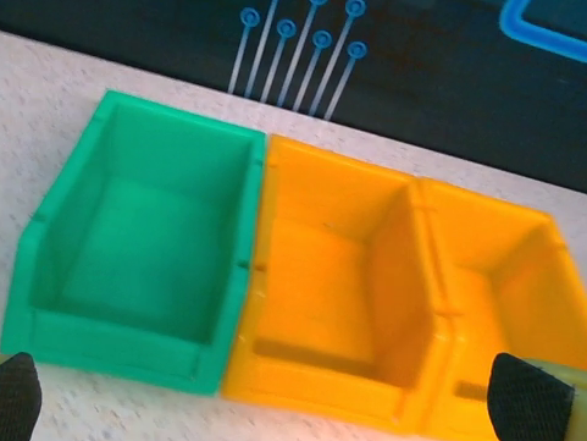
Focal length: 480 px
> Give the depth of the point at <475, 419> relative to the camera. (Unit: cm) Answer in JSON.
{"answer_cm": 29.4}
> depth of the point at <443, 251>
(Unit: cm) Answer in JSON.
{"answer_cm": 32.7}
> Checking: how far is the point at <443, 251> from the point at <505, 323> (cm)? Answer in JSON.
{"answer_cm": 11.9}
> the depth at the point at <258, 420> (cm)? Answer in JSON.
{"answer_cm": 29.3}
